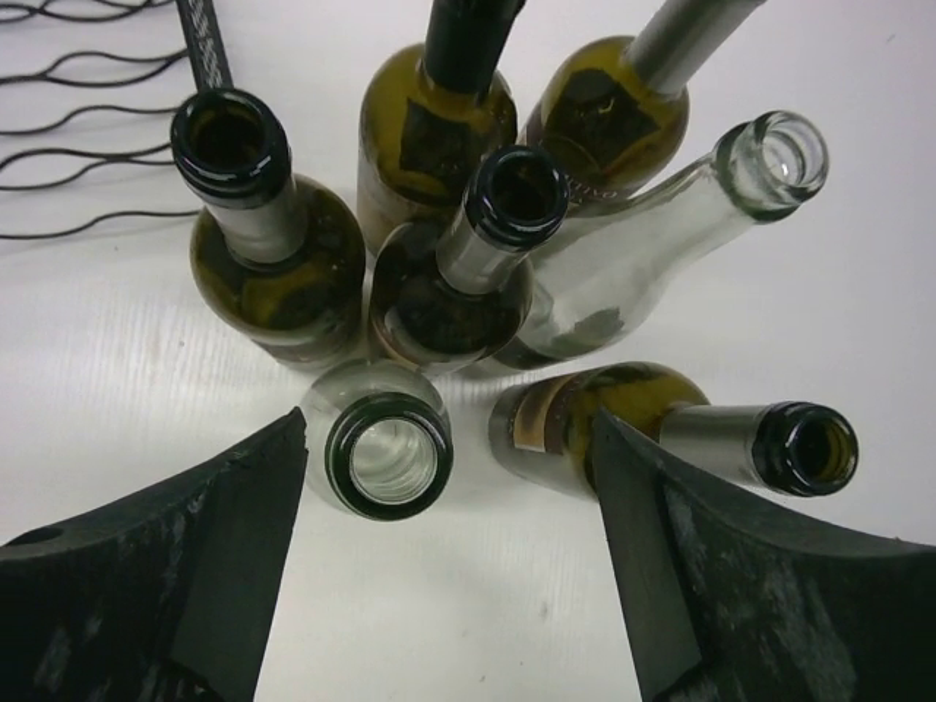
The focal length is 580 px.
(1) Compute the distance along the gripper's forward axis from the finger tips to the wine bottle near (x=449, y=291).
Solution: approximately 8.7 centimetres
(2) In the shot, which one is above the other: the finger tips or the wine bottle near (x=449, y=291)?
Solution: the wine bottle near (x=449, y=291)
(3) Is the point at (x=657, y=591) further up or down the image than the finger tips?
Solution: down
